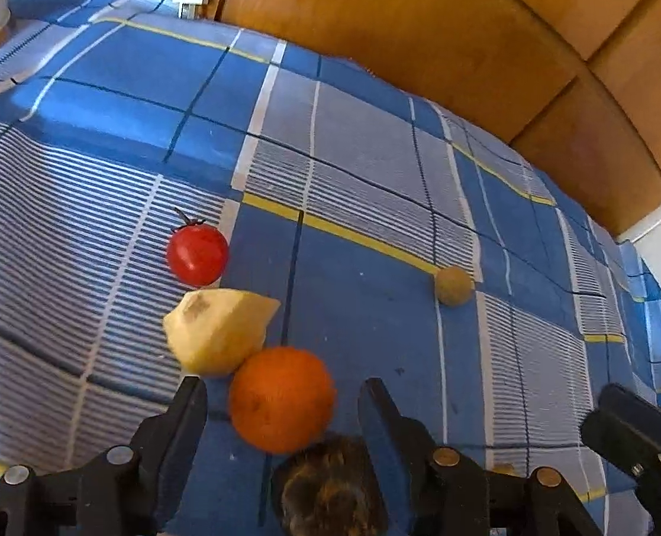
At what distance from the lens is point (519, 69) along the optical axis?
1.096 ft

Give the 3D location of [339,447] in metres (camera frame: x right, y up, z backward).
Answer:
(0.005, -0.065, -0.122)

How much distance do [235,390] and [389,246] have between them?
0.436 feet

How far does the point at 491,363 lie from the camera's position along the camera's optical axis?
0.706ft

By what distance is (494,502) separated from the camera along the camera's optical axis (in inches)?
2.53

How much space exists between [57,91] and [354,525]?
26.4 cm

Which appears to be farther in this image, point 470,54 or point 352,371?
point 470,54

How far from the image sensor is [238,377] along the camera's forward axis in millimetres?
118

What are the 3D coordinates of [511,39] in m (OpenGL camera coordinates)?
(0.206, 0.249, -0.304)

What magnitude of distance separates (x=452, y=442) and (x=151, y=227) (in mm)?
190

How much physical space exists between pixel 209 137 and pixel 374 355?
150mm

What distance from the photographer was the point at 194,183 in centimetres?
17.3

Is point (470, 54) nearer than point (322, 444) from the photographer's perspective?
No

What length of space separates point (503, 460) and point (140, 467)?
8.10 inches

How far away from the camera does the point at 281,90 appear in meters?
0.248

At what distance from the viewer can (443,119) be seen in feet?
1.129

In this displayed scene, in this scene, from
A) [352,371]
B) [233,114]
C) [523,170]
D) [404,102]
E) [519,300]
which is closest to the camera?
[352,371]

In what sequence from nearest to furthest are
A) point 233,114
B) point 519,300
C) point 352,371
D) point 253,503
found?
point 253,503 < point 352,371 < point 233,114 < point 519,300

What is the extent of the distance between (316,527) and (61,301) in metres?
0.131

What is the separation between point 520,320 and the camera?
25.2 centimetres

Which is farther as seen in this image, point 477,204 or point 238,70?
point 477,204

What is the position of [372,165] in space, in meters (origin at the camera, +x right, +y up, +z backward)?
(0.030, 0.071, -0.247)

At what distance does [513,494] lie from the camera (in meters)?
0.066
